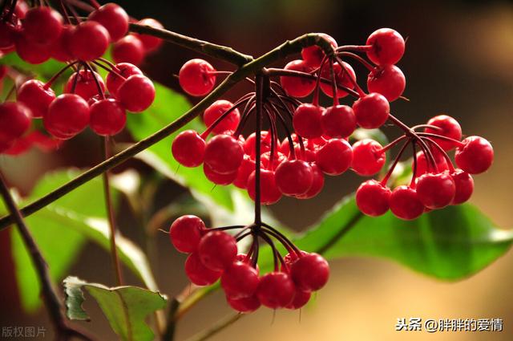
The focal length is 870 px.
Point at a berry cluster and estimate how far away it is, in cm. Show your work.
Position in the image: (244, 266)
Opposite edges: (171, 239), (318, 289)
Size in pixels = √((318 - 171)² + (289 - 239)²) = 155 px
Physical size ≈ 2.9 cm
Depth = focal length · physical size / size in pixels = 870 · 2.9 / 155 = 16.3 cm
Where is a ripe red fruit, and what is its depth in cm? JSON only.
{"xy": [89, 41], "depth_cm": 15.5}
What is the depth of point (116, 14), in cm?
16.2
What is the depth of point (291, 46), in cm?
15.9
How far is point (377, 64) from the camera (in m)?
0.167
